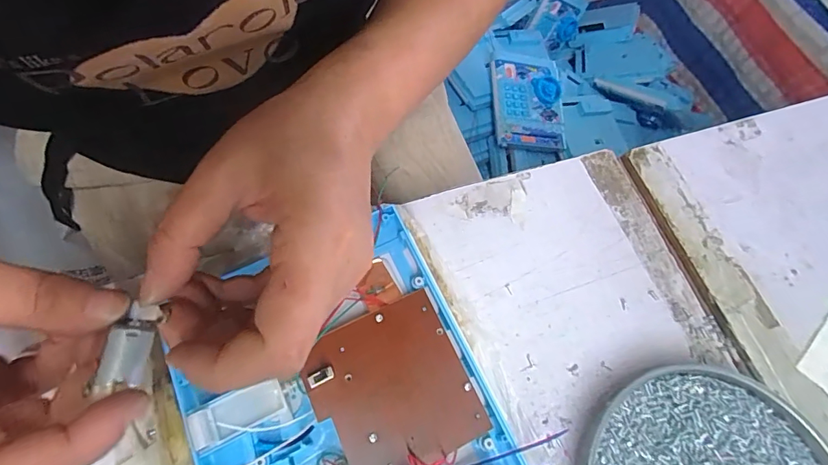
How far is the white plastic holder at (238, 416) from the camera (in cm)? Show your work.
Endpoints: (187, 432), (285, 398)
Actual size ~ 4.8 cm
Size in the image = sqrt((285 - 187)**2 + (432 - 398)**2) = 104 px
Focal length ~ 460 px
Distance = focal length * actual size / size in the image = 460 * 4.8 / 104 = 21.2 cm
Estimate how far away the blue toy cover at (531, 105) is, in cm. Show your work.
Endpoints: (527, 57), (527, 148)
Actual size ~ 15.1 cm
Size in the image = 148 - 57 = 91 px
Distance = focal length * actual size / size in the image = 460 * 15.1 / 91 = 76.3 cm
